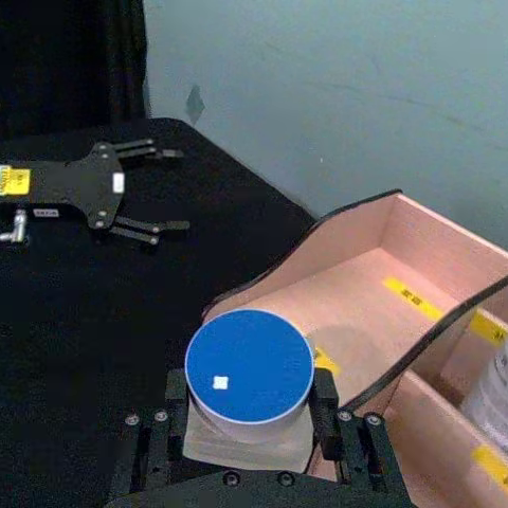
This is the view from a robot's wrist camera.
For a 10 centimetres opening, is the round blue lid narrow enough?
yep
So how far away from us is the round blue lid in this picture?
I'd estimate 15 centimetres.
